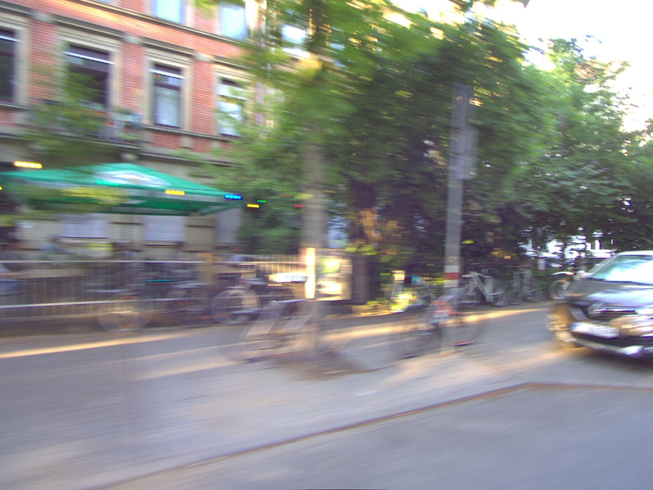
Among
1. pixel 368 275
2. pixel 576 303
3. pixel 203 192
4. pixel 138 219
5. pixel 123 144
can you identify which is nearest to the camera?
pixel 576 303

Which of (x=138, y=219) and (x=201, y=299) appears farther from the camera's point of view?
(x=138, y=219)

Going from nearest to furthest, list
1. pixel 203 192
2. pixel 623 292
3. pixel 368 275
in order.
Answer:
pixel 623 292 < pixel 203 192 < pixel 368 275

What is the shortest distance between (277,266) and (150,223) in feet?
23.2

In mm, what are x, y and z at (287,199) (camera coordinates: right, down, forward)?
(-1122, -1283, 11769)

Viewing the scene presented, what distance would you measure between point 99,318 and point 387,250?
19.0 feet

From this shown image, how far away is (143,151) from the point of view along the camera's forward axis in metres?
13.0

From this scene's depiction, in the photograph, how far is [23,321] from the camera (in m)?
6.06

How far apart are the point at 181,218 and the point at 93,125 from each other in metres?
7.62

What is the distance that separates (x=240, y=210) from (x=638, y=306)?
12.3 metres

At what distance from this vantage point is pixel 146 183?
795 centimetres

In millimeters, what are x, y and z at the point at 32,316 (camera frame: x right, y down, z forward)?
(-4357, 1016, 6141)

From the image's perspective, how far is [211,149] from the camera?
13104 millimetres

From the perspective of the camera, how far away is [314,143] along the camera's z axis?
5.11 metres

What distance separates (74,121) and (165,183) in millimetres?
2477

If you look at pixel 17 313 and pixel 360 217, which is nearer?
pixel 17 313

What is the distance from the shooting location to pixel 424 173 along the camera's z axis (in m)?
7.17

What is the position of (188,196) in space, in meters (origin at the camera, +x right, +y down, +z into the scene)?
(-2.82, -0.96, 8.38)

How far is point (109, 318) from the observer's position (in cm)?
653

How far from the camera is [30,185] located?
6.92 meters

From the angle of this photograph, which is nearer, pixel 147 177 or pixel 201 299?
pixel 201 299

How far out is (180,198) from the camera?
326 inches

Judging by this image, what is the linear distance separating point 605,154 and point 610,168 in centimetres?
139
